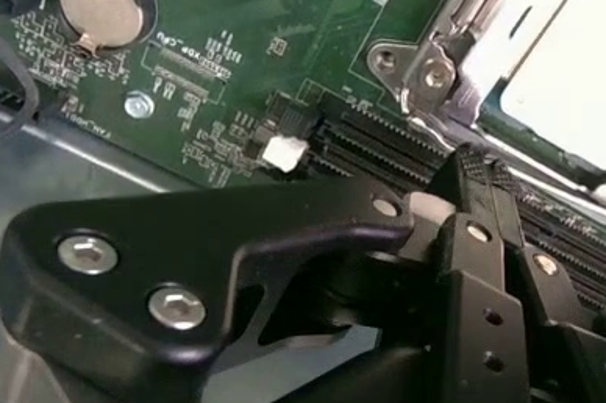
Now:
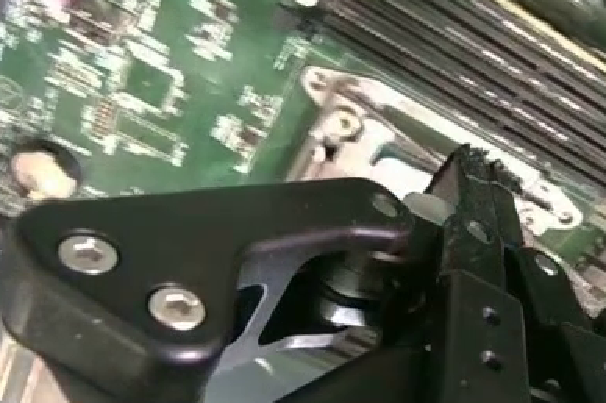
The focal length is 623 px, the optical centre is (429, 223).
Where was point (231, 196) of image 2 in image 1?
on the gripper
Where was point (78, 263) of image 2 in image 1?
on the gripper
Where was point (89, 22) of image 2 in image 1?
out of view
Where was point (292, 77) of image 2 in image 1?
out of view
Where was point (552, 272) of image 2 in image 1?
on the gripper
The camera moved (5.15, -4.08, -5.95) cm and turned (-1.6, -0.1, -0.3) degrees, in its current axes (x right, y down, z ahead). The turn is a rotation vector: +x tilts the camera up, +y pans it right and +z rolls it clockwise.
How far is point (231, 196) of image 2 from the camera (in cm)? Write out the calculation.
In image 1: it moves with the camera, so can't triangulate
Estimated depth ~ 9.2 cm
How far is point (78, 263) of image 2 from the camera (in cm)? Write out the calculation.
In image 1: it moves with the camera, so can't triangulate
Estimated depth ~ 6.8 cm
